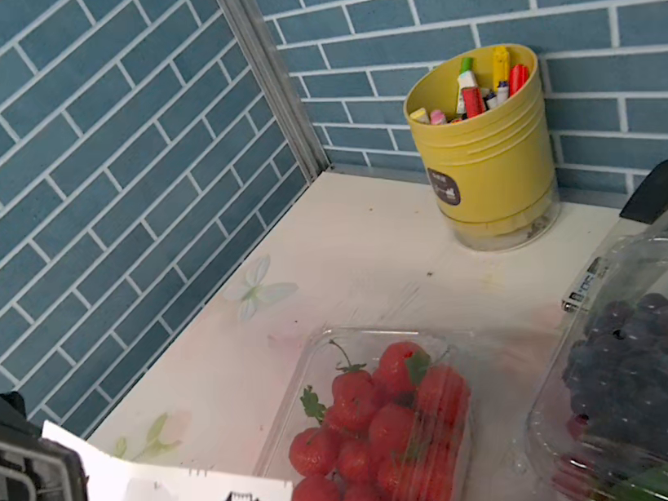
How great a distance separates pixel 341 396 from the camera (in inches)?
18.76

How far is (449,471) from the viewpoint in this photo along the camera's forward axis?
40.9 cm

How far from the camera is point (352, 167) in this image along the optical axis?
0.85m

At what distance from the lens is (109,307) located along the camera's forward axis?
0.70 metres

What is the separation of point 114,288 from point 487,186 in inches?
18.36

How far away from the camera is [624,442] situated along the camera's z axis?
0.36 m

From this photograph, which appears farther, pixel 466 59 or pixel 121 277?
pixel 121 277

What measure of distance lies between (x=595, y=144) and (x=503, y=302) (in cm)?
17.6

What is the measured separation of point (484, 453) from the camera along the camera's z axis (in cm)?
46.8

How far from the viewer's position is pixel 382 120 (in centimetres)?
76.1

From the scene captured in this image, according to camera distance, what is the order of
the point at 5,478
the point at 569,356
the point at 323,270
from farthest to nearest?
the point at 323,270, the point at 569,356, the point at 5,478

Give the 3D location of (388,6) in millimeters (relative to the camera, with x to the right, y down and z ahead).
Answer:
(52, -244, 633)

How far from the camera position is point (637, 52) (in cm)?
52.5

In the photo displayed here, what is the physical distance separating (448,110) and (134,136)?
1.243ft

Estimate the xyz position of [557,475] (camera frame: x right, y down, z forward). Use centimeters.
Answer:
(13.6, 13.4, 37.7)

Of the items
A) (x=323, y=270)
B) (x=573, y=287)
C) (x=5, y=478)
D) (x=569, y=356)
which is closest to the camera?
(x=5, y=478)

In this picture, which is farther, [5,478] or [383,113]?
[383,113]

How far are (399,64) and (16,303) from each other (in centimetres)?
53.0

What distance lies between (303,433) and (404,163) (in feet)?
1.41

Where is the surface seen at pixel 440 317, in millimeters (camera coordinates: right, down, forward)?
(100, 64, 578)

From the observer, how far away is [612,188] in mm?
631

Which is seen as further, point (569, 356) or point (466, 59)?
point (466, 59)

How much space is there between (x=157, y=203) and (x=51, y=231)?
149 millimetres
